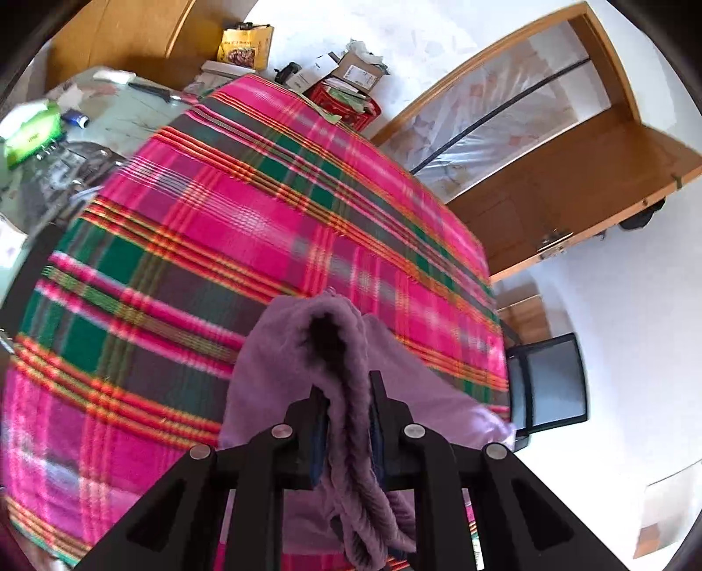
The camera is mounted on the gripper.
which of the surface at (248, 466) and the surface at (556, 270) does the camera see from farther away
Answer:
the surface at (556, 270)
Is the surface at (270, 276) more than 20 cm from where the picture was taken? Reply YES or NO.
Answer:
YES
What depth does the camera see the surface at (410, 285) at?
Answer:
39.6 cm
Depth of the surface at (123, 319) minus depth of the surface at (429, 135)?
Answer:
-126.8 cm
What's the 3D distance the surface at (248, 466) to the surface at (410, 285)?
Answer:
36.5 cm
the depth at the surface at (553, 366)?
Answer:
97.8 cm
